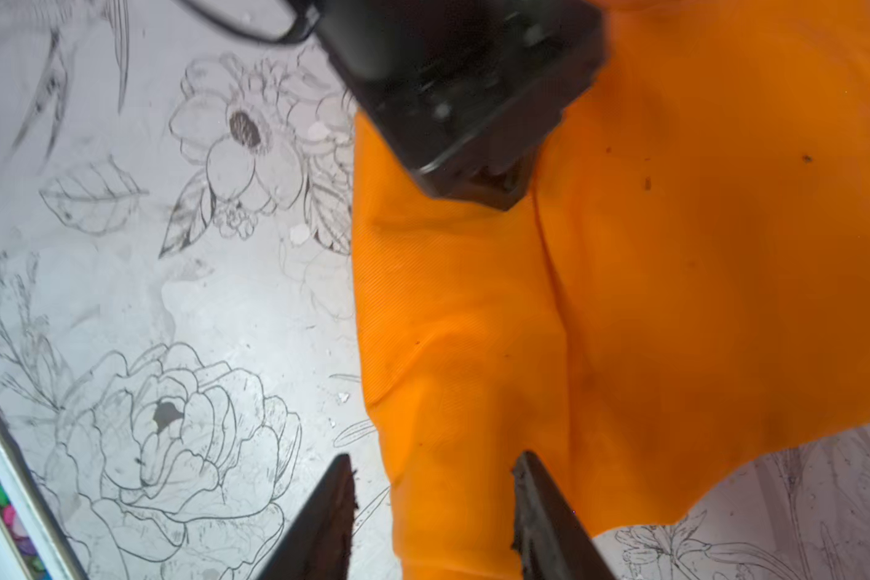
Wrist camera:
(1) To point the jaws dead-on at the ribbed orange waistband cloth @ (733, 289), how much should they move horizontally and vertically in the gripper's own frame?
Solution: Right by 154 mm / down by 28 mm
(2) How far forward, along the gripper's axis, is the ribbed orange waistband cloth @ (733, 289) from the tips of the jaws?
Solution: About 121 mm
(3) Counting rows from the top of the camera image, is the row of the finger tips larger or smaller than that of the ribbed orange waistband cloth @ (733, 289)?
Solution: Larger
